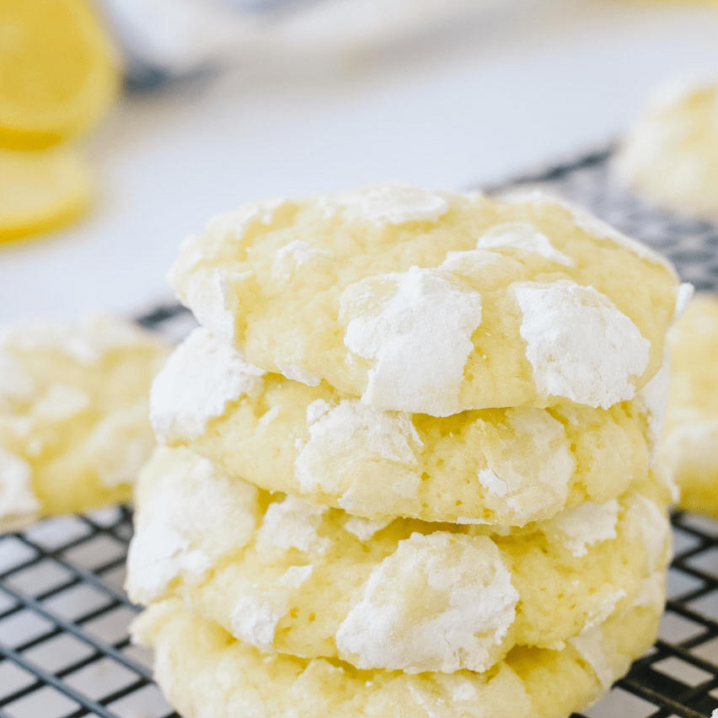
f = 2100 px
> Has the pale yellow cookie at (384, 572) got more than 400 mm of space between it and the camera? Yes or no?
No.
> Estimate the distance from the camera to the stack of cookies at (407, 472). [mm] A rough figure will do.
277 mm.
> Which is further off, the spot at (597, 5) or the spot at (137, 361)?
The spot at (597, 5).
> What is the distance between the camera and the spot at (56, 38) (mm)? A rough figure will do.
527 mm.
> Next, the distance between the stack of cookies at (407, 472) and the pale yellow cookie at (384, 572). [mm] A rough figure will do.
16 mm.
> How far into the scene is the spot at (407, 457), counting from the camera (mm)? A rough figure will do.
277 mm.
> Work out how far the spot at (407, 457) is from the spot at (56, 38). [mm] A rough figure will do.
286 mm.
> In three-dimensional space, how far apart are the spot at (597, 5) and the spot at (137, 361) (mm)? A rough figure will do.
339 mm.
